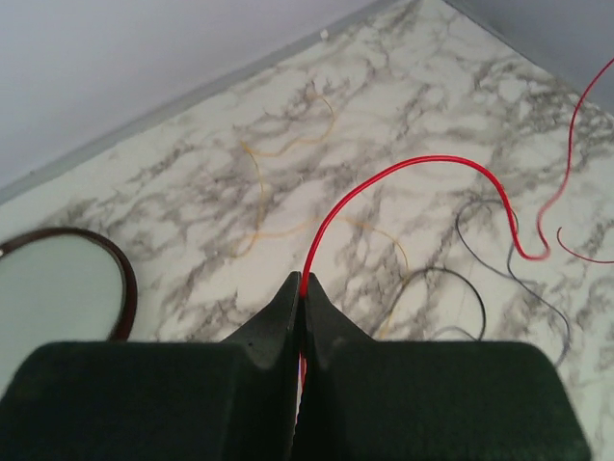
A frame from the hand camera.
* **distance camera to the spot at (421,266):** 45.0 cm
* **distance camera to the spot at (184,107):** 55.8 cm
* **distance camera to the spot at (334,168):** 51.1 cm
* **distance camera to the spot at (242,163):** 51.1 cm
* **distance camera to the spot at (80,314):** 39.3 cm
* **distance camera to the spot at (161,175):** 50.0 cm
